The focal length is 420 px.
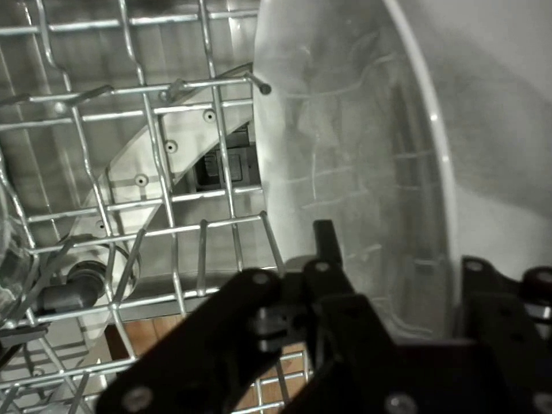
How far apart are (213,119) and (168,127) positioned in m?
0.031

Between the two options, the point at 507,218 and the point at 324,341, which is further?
the point at 507,218

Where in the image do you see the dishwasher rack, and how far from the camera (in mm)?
[167,199], 280 mm

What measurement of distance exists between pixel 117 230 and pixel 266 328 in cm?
21.6

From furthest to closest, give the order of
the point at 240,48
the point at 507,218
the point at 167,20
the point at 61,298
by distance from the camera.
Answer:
the point at 240,48 > the point at 61,298 > the point at 167,20 > the point at 507,218

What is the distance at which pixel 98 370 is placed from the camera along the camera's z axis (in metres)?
0.302

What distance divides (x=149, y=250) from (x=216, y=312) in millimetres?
660

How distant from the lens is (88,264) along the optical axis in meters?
0.302

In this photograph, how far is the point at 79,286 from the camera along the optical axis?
288 mm

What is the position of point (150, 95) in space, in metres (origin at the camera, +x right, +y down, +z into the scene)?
(-0.078, -0.070, 0.269)

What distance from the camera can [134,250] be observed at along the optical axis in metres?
0.288

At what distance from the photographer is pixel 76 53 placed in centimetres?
62.4

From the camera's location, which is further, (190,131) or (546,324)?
(190,131)

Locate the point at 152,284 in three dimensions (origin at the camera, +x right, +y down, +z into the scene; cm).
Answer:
(-21.3, 13.4, 74.4)

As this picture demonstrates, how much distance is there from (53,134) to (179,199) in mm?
467

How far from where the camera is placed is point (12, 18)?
59.6cm

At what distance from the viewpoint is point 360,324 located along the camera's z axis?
92 millimetres

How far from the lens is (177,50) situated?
2.078 feet
